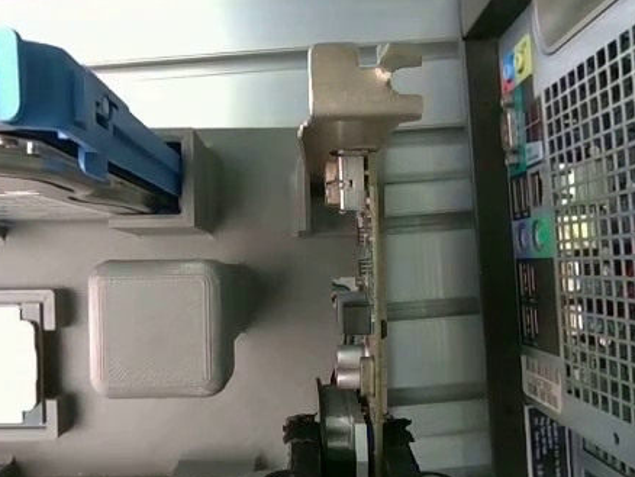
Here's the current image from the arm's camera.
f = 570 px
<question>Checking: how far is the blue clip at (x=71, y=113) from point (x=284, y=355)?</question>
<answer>16.6 cm</answer>
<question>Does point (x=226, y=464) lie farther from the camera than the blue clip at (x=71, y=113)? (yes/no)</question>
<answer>yes</answer>
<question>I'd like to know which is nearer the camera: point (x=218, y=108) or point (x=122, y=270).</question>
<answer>point (x=122, y=270)</answer>
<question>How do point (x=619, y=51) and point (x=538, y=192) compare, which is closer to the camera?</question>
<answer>point (x=619, y=51)</answer>
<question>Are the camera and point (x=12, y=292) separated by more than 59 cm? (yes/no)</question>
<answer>no</answer>
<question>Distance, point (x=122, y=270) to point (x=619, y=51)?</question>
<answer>14.4 cm</answer>
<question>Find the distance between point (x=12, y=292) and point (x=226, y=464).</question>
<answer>12.0 cm</answer>
